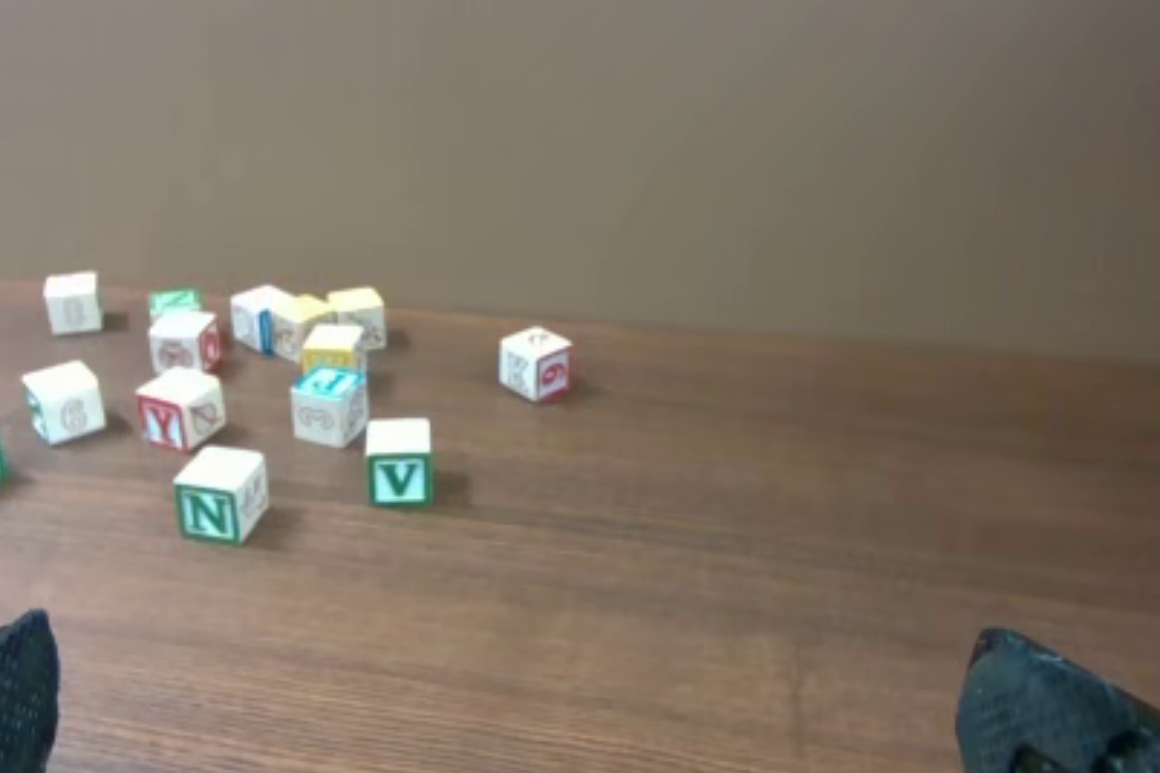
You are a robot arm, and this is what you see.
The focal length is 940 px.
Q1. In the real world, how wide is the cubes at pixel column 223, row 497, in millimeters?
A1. I'd estimate 39 millimeters.

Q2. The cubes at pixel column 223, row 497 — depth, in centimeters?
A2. Depth: 40.5 centimeters.

